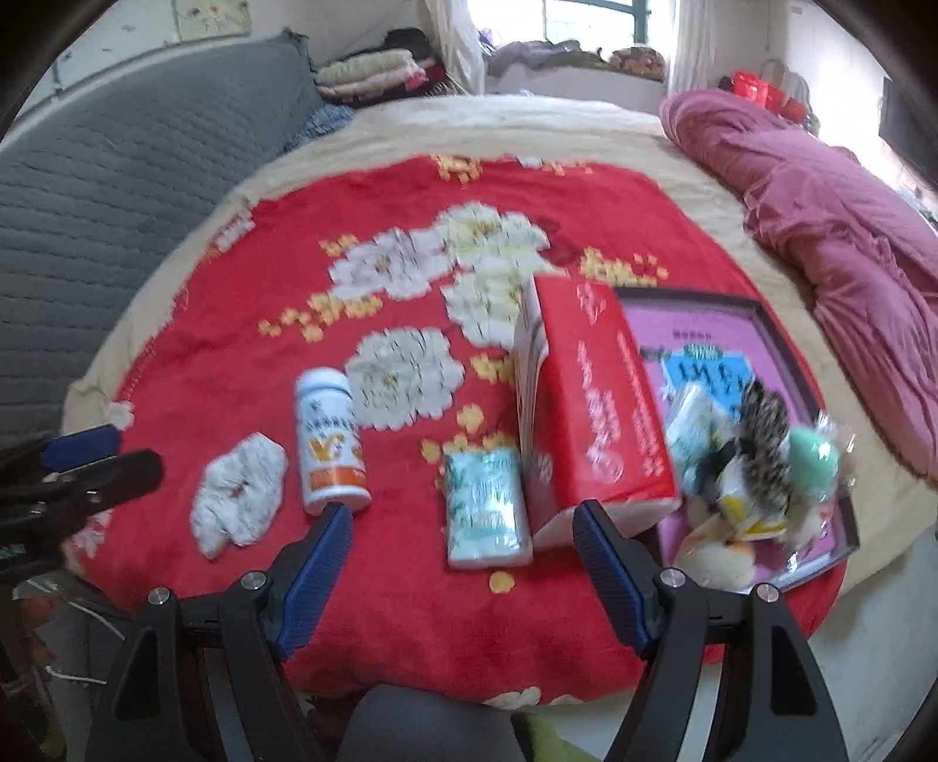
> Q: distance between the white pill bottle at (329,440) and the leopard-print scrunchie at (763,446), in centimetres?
28.3 cm
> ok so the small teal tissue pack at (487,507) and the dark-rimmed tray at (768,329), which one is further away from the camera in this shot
the dark-rimmed tray
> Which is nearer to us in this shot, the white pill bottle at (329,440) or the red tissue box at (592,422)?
the red tissue box
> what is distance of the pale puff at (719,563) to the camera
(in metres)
0.172 m
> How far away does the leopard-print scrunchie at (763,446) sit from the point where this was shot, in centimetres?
15.8 cm
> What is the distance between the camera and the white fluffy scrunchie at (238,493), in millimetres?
256 mm
